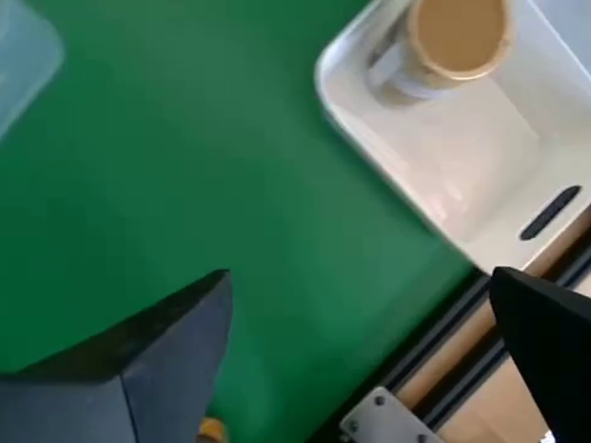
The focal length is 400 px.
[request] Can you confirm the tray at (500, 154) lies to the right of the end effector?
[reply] yes
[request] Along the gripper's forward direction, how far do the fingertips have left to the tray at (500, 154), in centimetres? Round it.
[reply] About 25 centimetres along the axis.
